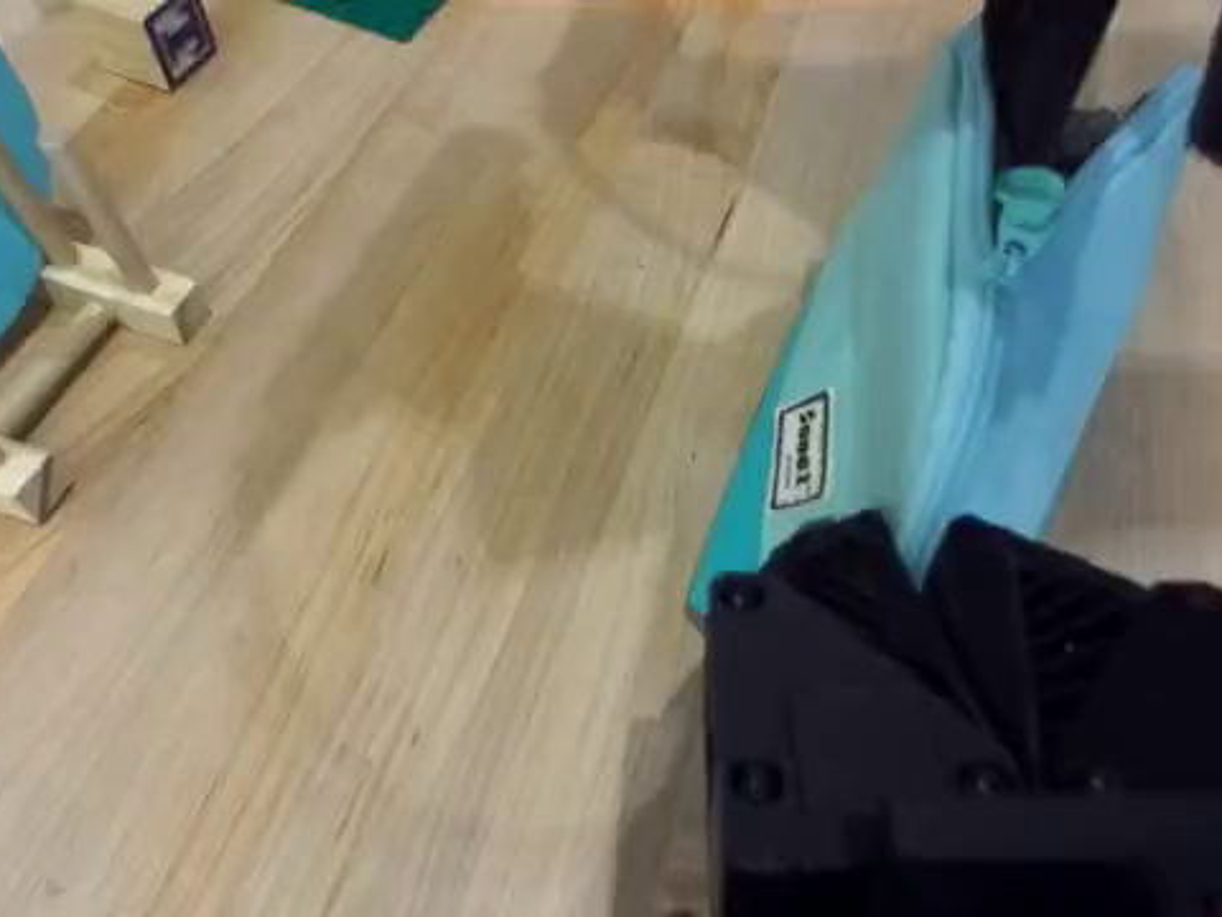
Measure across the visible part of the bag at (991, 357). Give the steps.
True size ~ 8.8 cm
Endpoints: (814, 281), (1092, 401)
Size in pixels = sqrt((1092 - 814)**2 + (401 - 281)**2) = 303 px
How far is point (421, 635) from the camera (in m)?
0.250
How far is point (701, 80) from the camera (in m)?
0.385
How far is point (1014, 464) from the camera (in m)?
0.225
